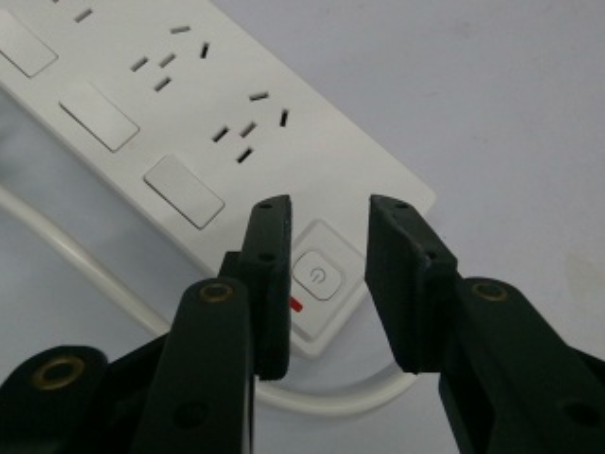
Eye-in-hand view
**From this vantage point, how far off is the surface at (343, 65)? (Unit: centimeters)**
20.6

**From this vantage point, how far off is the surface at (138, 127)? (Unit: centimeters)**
15.8

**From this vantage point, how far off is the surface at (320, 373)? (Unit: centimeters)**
16.9

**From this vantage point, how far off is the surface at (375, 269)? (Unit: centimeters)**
10.5

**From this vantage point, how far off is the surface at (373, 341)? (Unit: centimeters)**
17.5

